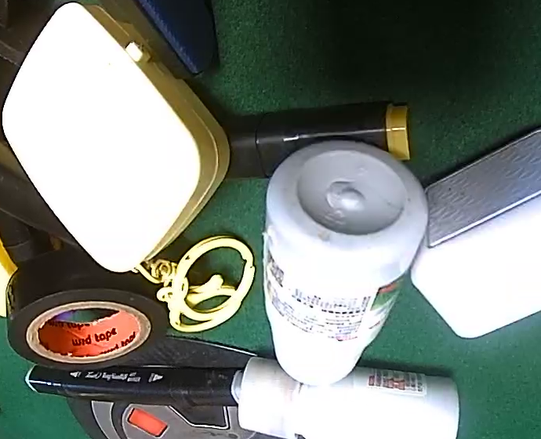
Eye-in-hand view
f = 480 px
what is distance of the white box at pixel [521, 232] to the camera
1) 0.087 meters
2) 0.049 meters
1
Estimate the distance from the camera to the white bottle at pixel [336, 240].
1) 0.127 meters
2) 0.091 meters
2
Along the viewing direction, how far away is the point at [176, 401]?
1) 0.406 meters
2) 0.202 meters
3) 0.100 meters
2
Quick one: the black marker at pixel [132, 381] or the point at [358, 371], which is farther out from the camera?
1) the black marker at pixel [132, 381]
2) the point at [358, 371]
1
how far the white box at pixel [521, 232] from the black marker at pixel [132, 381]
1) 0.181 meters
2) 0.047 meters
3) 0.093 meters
1
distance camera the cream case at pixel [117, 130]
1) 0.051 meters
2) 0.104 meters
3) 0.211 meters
2
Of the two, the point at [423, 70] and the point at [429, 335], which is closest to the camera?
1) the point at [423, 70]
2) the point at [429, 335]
1
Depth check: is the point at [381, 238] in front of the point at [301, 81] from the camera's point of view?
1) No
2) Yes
2
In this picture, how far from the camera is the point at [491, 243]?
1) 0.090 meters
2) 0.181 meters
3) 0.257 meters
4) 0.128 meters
1
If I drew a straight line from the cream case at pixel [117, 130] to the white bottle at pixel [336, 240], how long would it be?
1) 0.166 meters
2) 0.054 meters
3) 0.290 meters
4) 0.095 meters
2
